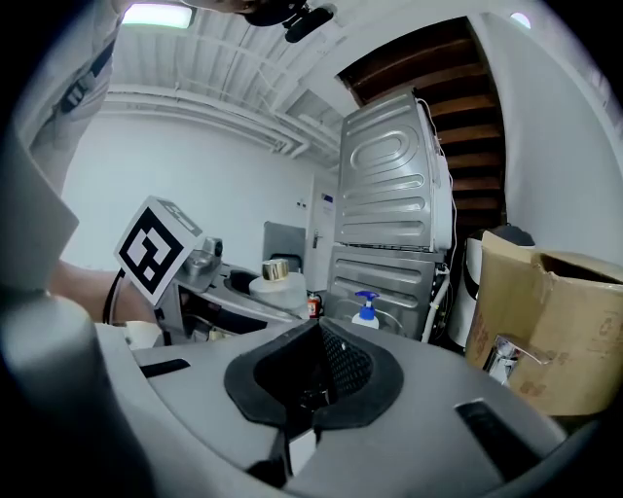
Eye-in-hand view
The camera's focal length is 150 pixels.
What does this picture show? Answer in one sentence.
A wide-angle view from a gripper shows a white-walled room with two stacked metal-backed appliances, a cardboard box, a pump bottle and a cube with a black-and-white marker.

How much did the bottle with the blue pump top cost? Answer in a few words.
Can't tell from the photo.

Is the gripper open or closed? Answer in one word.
Open

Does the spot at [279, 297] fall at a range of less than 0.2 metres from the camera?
yes

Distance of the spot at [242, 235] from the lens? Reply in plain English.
The range from the camera to the spot at [242, 235] is 1.719 metres.

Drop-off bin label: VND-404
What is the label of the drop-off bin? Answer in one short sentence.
The drop-off bin's label is VND-404.

